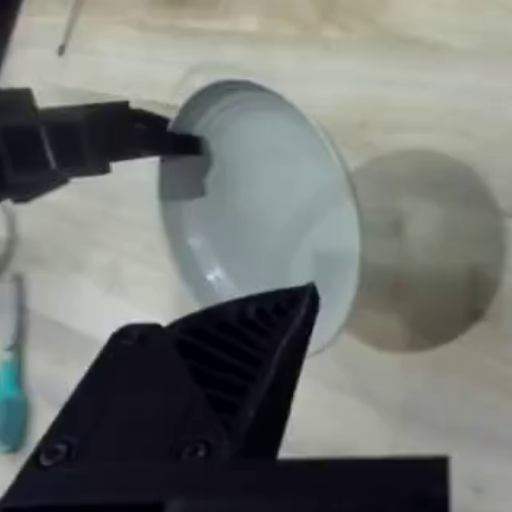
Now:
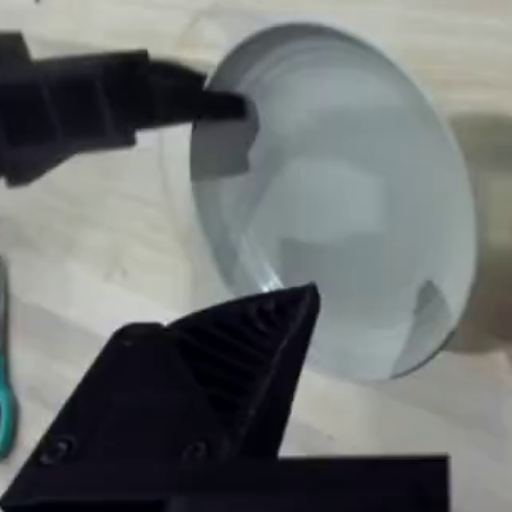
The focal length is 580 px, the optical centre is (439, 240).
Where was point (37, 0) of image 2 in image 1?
[60, 56]
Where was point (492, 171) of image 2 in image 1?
[424, 200]
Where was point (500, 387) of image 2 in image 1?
[427, 383]
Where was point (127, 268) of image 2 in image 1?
[125, 284]
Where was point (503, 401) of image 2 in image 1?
[429, 396]
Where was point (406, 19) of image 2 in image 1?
[360, 72]
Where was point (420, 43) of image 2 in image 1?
[370, 92]
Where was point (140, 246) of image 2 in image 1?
[137, 264]
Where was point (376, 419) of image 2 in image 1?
[326, 412]
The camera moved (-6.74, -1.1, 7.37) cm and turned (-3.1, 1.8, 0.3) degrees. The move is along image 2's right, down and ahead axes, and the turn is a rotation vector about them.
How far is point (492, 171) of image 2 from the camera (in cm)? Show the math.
Same point in image 1: (424, 200)
Lens distortion: small
Without the rotation = (424, 200) rotated by (3.1, -1.8, -0.3) degrees = (405, 168)
Shift in x = 405 - 492 = -87 px
Pixels from centre = 405 - 439 = -34 px
Depth = (focal length * move right - pixels from centre * move ahead) / shift = (580 * (-6.74) - (-34) * 7.37) / (-87) = (-3909.2 - (-250.58)) / (-87) = -3658.62 / (-87) = 42.1 cm
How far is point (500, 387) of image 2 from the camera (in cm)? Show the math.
Same point in image 1: (427, 383)
Lens distortion: small
Without the rotation = (427, 383) rotated by (3.1, -1.8, -0.3) degrees = (410, 350)
Shift in x = 410 - 500 = -90 px
Pixels from centre = 410 - 439 = -29 px
Depth = (focal length * move right - pixels from centre * move ahead) / shift = (580 * (-6.74) - (-29) * 7.37) / (-90) = (-3909.2 - (-213.73)) / (-90) = -3695.47 / (-90) = 41.1 cm
